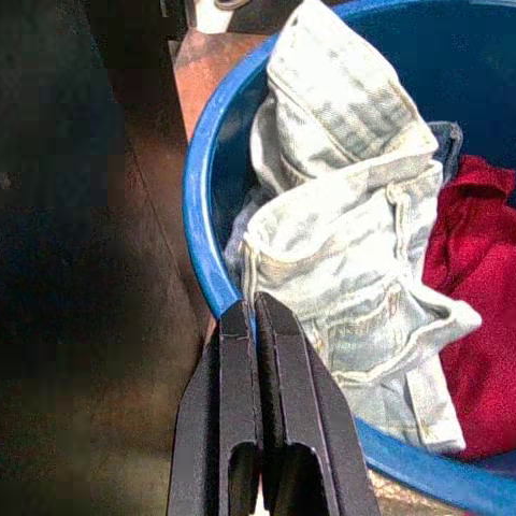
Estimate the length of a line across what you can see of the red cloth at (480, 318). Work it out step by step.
Real span ≈ 21.6 cm
Opposite edges: (480, 158), (480, 457)
Apparent span = 457 − 158 = 299 px
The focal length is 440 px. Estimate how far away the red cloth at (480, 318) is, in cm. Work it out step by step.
Depth = focal length × real span ÷ apparent span = 440 × 21.6 ÷ 299 = 31.8 cm
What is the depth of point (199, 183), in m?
0.23
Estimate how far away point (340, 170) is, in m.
0.22
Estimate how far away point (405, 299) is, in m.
0.24
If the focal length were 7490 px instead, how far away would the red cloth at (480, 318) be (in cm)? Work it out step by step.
Depth = focal length × real span ÷ apparent span = 7490 × 21.6 ÷ 299 = 541.1 cm
